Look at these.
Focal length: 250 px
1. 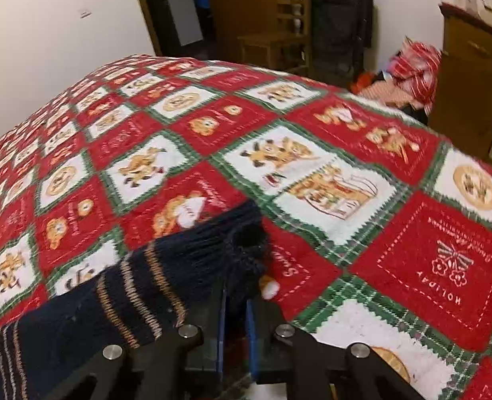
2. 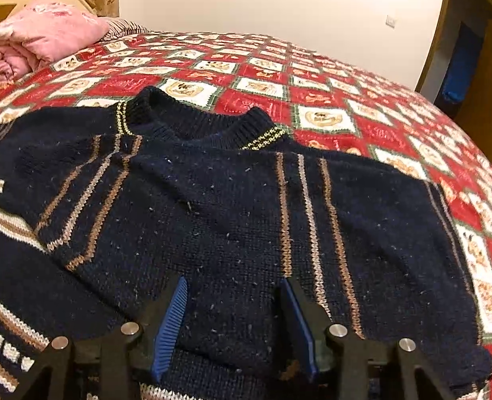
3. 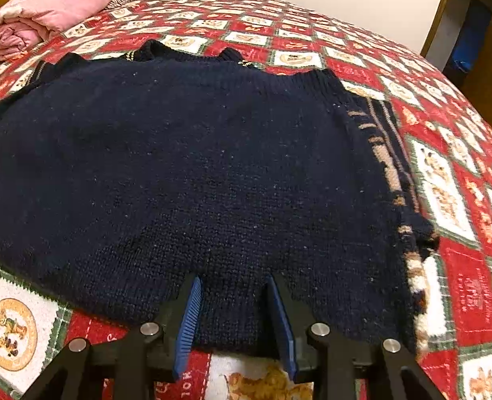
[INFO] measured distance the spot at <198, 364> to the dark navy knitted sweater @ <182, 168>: 11.4 cm
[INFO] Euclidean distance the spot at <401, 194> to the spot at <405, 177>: 3.7 cm
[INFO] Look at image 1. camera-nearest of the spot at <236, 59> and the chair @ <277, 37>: the chair @ <277, 37>
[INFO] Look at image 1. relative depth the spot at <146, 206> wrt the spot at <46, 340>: 8.8 cm
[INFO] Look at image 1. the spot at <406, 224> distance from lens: 13.6 cm
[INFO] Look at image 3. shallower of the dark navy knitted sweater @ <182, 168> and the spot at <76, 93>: the dark navy knitted sweater @ <182, 168>
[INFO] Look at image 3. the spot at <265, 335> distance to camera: 10.3 cm
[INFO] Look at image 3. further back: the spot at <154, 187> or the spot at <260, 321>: the spot at <154, 187>
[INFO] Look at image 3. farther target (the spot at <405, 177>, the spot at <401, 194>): the spot at <405, 177>
